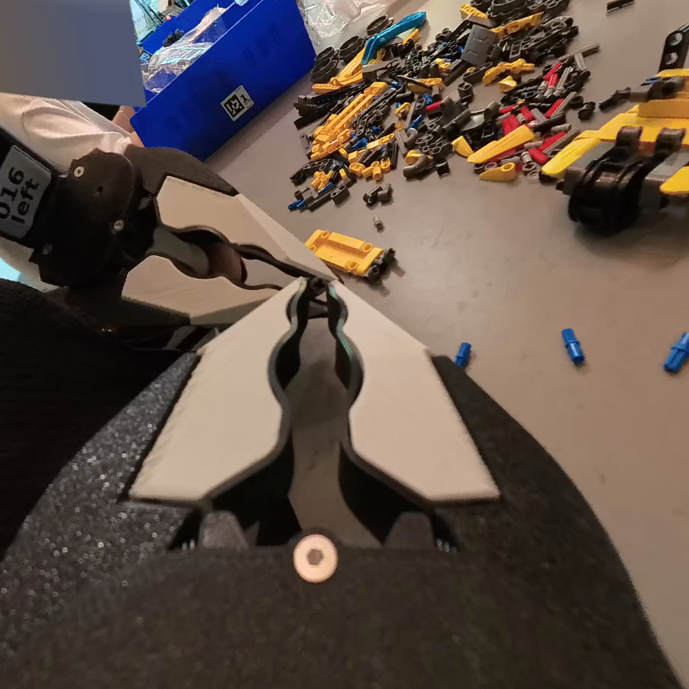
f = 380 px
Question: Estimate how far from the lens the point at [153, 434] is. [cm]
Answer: around 7.4 cm

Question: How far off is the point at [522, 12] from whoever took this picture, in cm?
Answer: around 31.9 cm

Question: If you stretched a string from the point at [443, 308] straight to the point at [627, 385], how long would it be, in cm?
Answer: around 8.6 cm

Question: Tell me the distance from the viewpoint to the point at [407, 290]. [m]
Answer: around 0.227 m

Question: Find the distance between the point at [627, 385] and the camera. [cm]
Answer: around 15.1 cm

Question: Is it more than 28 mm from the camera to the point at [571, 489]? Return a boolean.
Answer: true

